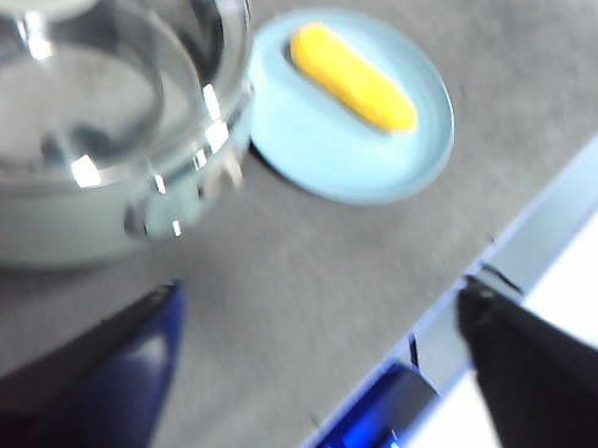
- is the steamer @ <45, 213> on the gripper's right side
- Nope.
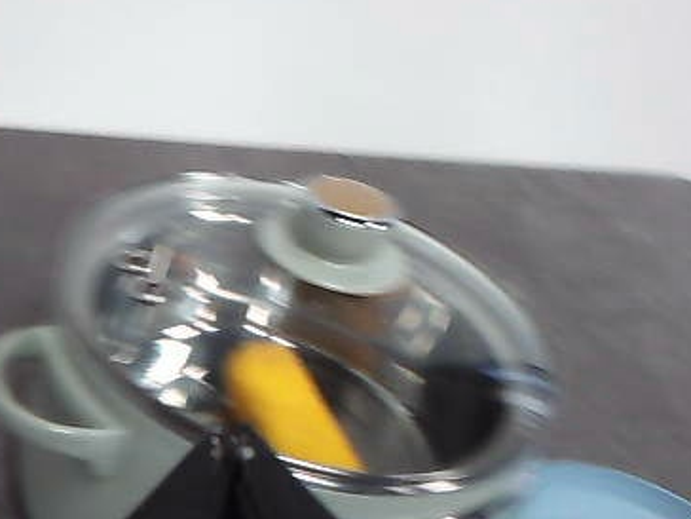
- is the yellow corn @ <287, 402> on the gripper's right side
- Yep.
